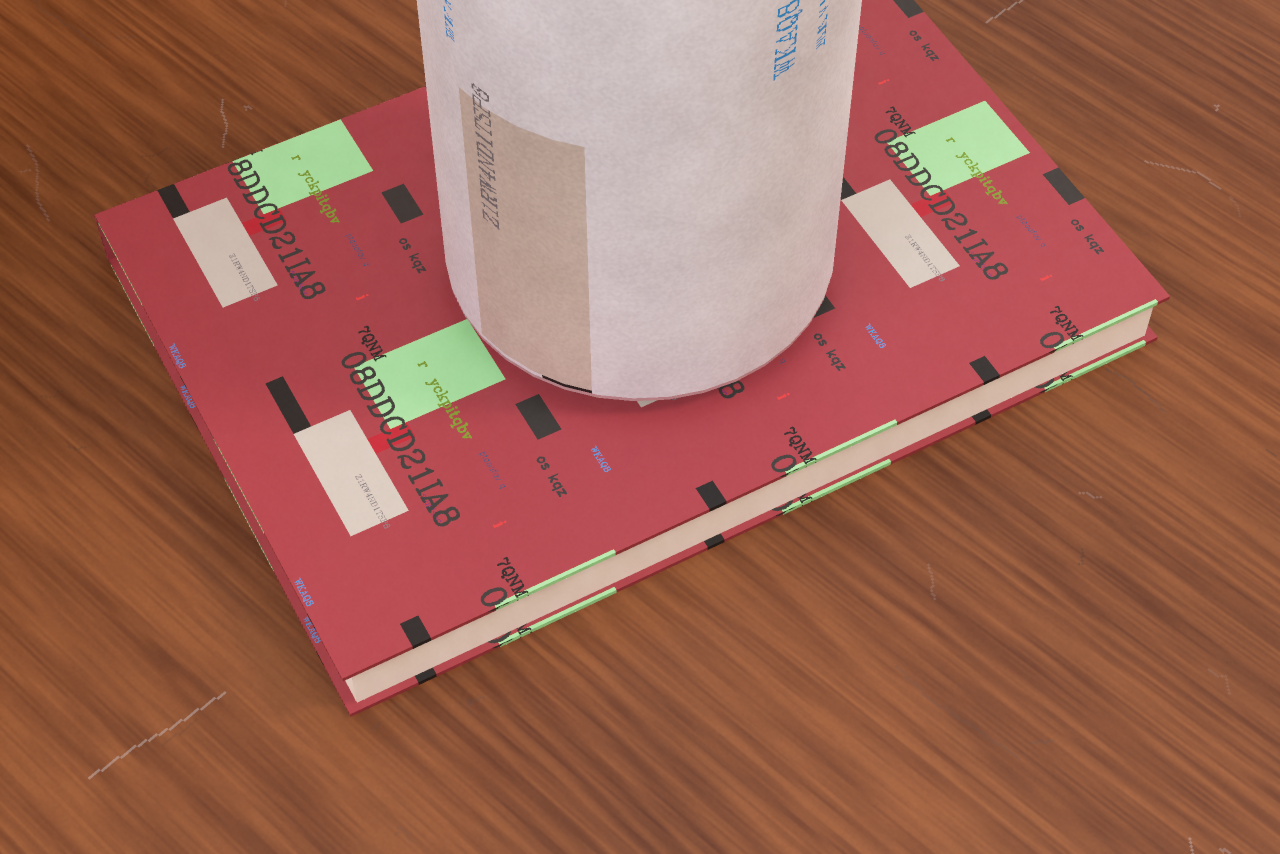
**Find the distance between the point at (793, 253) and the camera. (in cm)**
~39.9 cm.

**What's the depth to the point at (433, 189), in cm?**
~45.0 cm.

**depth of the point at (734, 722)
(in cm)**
~39.8 cm.

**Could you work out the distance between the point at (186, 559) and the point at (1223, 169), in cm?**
~22.3 cm.

